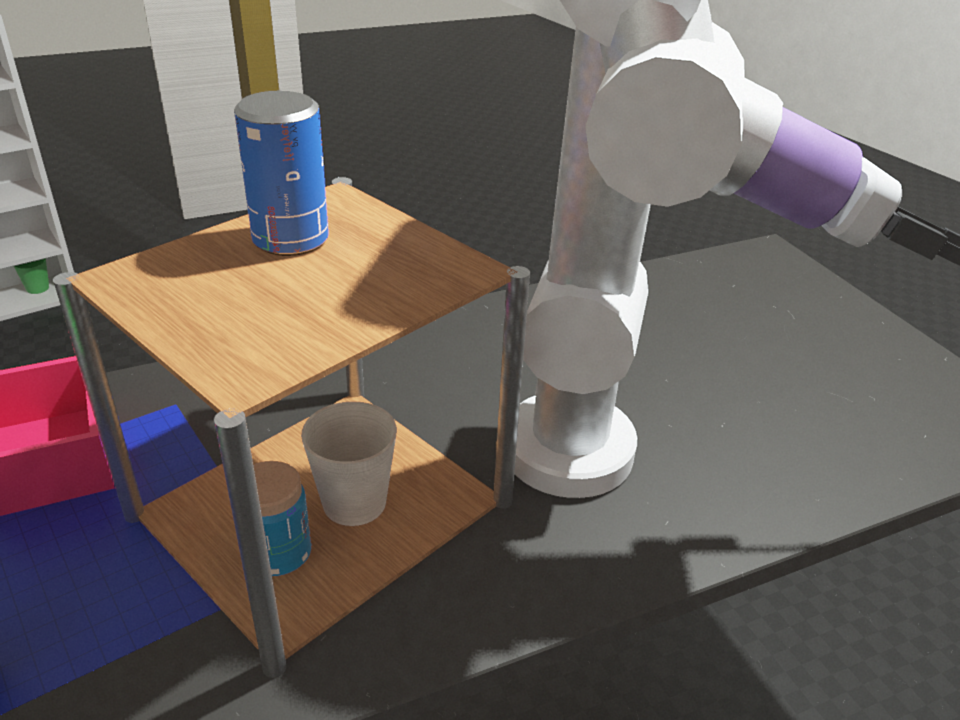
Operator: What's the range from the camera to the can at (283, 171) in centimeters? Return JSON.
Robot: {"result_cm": 68.3}
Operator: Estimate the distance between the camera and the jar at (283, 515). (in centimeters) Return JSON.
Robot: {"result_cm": 74.7}
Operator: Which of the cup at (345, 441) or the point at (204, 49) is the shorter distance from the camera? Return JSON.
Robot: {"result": "cup at (345, 441)"}
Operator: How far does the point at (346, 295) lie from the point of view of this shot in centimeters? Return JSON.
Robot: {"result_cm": 68.4}
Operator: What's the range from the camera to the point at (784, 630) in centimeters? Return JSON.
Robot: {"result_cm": 173.9}
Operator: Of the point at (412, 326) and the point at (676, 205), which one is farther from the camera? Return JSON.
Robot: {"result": "point at (676, 205)"}
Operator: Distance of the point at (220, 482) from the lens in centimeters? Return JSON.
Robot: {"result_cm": 88.4}
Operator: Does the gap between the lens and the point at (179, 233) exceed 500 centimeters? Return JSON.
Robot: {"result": false}
